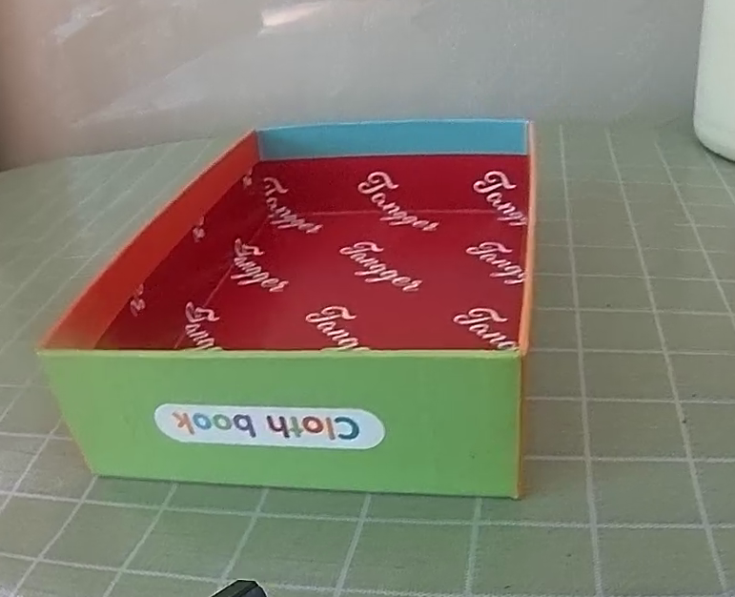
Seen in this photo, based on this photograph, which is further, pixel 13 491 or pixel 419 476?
pixel 13 491

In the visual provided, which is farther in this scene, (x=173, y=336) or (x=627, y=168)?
(x=627, y=168)

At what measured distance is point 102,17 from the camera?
0.626m

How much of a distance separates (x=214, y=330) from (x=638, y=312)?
0.638 ft

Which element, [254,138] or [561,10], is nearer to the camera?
[254,138]

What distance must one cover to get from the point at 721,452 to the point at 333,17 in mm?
499

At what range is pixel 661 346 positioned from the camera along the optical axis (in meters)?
0.279

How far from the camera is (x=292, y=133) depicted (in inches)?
16.20

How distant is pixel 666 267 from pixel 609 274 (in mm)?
32

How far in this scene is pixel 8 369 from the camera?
0.329 metres

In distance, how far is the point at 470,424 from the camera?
201mm

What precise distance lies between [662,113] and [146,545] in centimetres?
52.6

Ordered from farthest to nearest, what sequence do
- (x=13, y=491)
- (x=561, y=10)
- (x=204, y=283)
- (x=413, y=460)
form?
(x=561, y=10) > (x=204, y=283) > (x=13, y=491) > (x=413, y=460)

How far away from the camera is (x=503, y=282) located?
0.335 metres

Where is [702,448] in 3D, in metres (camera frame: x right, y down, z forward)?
(0.116, 0.050, 0.224)

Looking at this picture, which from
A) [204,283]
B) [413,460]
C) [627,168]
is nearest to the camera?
[413,460]

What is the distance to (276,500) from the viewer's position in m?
0.227

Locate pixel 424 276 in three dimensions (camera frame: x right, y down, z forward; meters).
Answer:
(0.028, -0.011, 0.349)

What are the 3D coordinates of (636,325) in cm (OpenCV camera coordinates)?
(11.6, 1.0, 29.5)

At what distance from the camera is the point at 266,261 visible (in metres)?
0.384

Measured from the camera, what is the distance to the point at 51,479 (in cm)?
25.3

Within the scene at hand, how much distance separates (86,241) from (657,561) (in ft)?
1.316

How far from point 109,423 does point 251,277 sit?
150 mm
